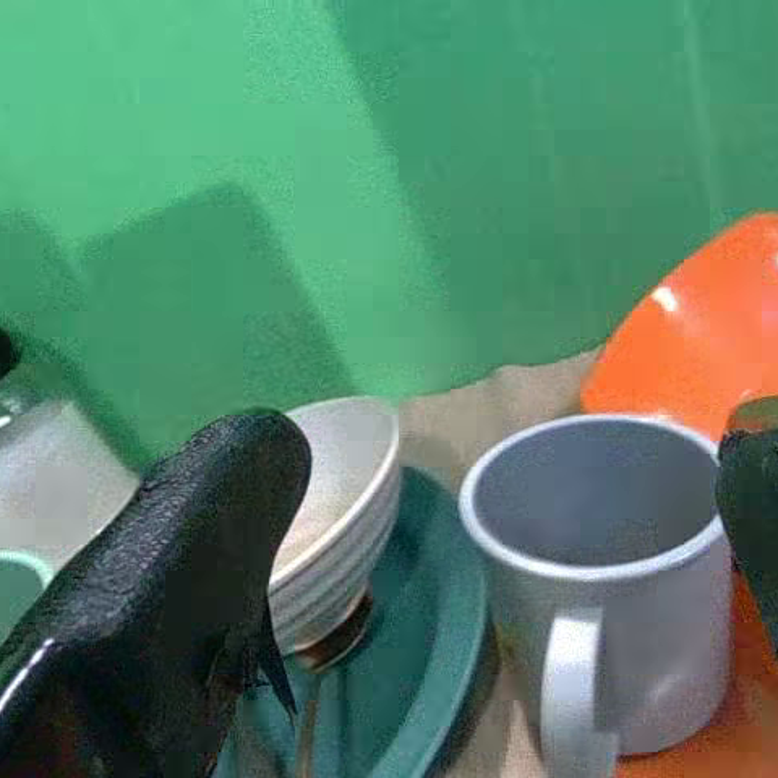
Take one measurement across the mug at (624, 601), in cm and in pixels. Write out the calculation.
Real span ≈ 10.5 cm
Opposite edges: (569, 417), (669, 746)
Apparent span = √((669 - 569)² + (746 - 417)²) = 344 px
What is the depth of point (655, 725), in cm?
19.4
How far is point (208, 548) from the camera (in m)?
0.070
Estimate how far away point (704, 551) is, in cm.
17.0
